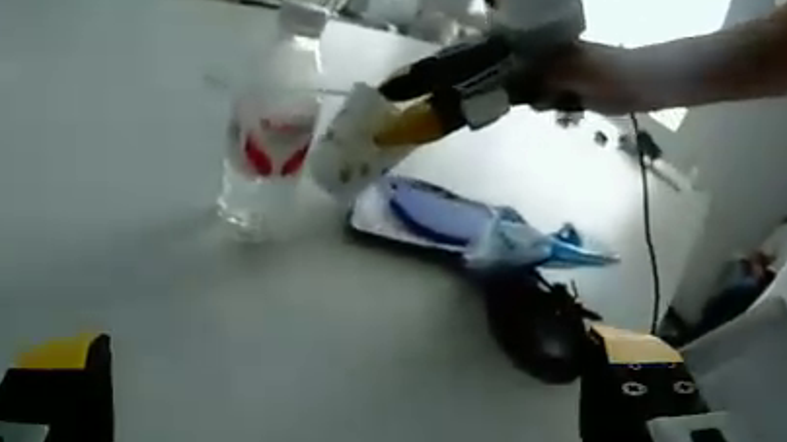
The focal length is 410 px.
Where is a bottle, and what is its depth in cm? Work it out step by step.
Position in the image: (275, 115)
Opposite edges: (232, 109), (314, 128)
Apparent span = √((314 − 232)² + (128 − 109)²) = 84 px
Real span ≈ 5.6 cm
Distance = focal length × real span / apparent span = 410 × 5.6 / 84 = 27.3 cm
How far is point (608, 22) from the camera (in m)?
2.065
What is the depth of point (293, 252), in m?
0.318
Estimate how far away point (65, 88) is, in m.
0.414
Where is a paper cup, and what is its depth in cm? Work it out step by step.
Position in the image: (343, 164)
Opposite edges: (318, 184), (394, 108)
Apparent span = √((394 − 318)² + (184 − 108)²) = 107 px
Real span ≈ 8.3 cm
Distance = focal length × real span / apparent span = 410 × 8.3 / 107 = 31.8 cm
